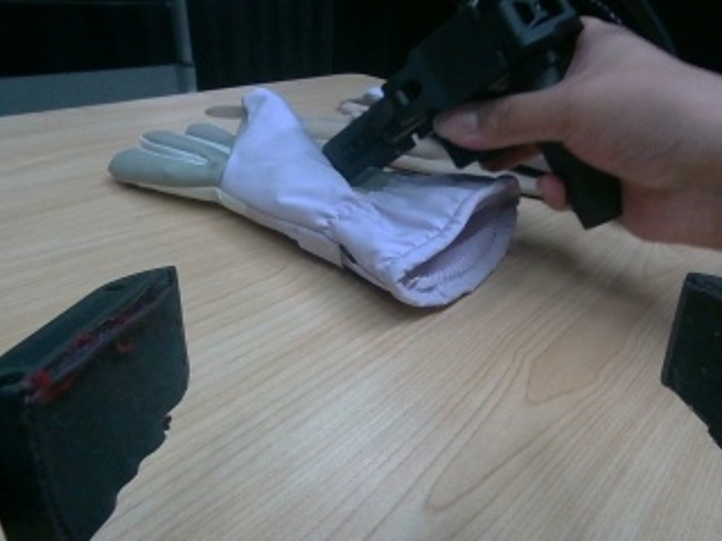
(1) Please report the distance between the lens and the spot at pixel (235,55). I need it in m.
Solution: The camera is 1.359 meters from the spot at pixel (235,55).
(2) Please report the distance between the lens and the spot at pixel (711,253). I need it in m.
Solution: The camera is 0.279 meters from the spot at pixel (711,253).
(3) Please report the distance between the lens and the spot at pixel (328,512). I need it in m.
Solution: The camera is 0.138 meters from the spot at pixel (328,512).
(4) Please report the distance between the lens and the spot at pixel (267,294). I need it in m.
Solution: The camera is 0.225 meters from the spot at pixel (267,294).
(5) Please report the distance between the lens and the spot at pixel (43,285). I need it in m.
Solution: The camera is 0.222 meters from the spot at pixel (43,285).
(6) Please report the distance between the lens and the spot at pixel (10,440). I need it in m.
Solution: The camera is 0.057 meters from the spot at pixel (10,440).
